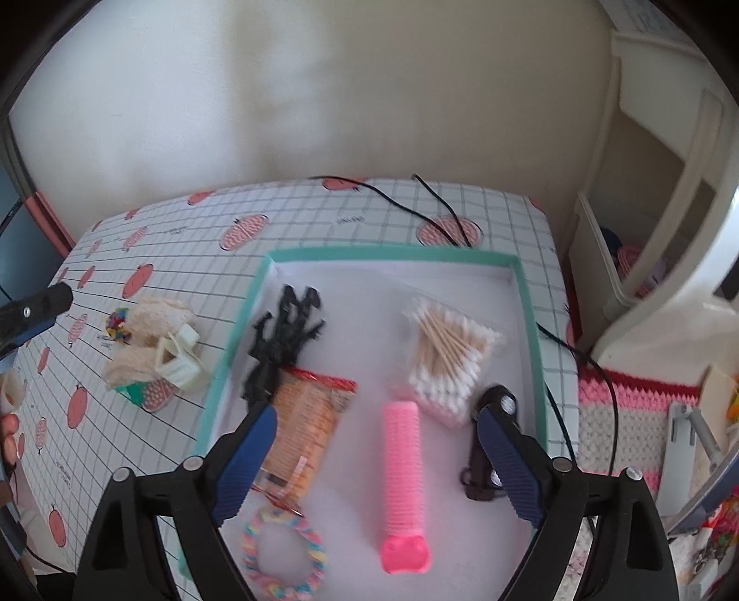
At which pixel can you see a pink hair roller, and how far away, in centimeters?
x=402, y=481, 14.3 centimeters
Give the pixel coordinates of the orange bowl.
Can't see any orange bowl
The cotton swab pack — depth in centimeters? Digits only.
18.4
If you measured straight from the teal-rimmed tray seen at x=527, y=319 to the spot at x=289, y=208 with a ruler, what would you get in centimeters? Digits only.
32.4
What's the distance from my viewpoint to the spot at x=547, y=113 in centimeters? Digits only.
23.3
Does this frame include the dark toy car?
Yes
